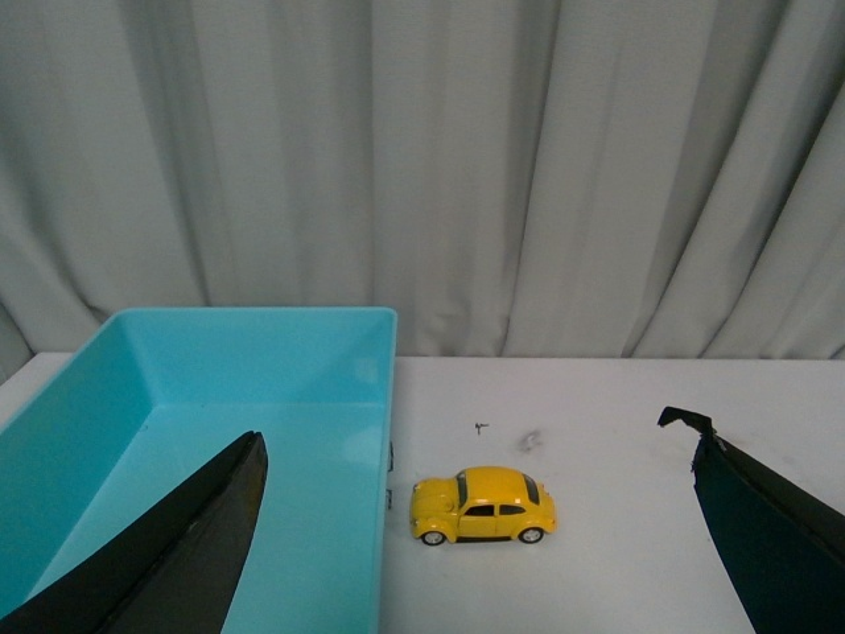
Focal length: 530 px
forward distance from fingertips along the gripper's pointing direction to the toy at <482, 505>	0.175 m
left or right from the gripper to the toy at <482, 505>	Right
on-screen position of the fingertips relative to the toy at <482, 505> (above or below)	Above
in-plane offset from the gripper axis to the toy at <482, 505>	Right by 0.033 m, down by 0.220 m
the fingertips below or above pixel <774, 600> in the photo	Above
